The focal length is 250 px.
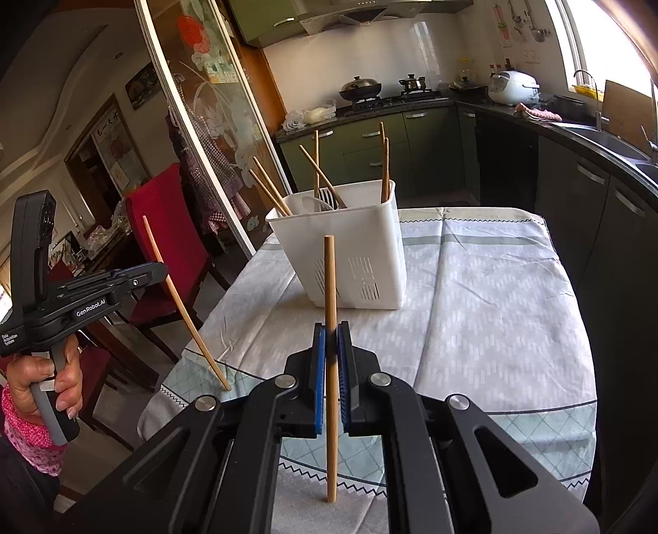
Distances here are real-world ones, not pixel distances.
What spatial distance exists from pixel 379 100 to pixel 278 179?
3.197 feet

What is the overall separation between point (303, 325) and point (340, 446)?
0.180m

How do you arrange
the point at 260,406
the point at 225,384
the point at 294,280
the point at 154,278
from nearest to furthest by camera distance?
the point at 260,406
the point at 154,278
the point at 225,384
the point at 294,280

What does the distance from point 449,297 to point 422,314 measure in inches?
1.72

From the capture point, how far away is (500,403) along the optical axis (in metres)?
0.185

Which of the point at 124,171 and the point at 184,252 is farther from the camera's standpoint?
the point at 124,171

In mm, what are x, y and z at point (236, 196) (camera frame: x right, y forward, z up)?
(-407, 1060, 338)

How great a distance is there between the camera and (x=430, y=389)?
229 millimetres

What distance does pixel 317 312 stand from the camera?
1.200 ft

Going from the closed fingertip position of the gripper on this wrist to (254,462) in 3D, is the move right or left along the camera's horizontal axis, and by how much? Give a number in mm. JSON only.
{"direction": "left", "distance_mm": 19}

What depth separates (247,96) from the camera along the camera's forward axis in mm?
1261

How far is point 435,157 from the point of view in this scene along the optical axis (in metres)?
1.549

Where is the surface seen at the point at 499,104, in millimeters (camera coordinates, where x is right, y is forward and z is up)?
(950, 925, 920)

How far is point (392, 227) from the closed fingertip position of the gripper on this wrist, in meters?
0.152

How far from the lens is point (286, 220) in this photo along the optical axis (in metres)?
0.267

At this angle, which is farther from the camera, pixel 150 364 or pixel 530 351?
pixel 150 364

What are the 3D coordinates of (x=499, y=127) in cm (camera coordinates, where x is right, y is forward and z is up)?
(83.0, 85.9, 68.9)

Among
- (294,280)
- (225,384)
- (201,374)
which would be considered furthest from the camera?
(294,280)

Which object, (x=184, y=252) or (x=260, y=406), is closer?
(x=260, y=406)

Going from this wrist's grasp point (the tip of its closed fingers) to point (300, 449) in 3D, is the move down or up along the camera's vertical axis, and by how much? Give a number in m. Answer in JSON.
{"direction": "down", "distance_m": 0.152}

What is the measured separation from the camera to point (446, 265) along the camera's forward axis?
348 millimetres

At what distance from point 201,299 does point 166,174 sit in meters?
1.117

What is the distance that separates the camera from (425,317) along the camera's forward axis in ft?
0.985

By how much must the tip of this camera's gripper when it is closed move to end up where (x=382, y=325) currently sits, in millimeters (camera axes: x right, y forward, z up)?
(69, 183, -32)

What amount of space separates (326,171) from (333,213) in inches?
63.19

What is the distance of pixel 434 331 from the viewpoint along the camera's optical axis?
0.912ft

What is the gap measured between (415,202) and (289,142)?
1.027 m
